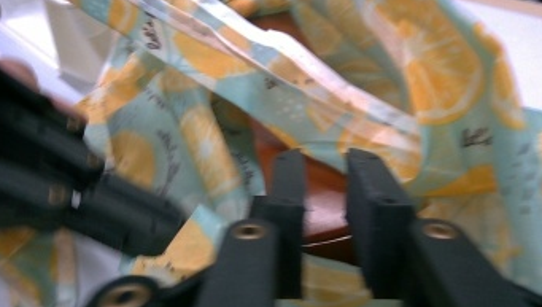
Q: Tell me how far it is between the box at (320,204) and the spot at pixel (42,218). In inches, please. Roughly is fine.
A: 4 in
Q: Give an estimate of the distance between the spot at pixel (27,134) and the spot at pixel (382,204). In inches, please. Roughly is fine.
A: 5 in
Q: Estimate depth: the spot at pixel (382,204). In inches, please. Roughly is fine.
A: 3 in
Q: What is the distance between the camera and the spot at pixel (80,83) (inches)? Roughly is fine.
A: 12 in
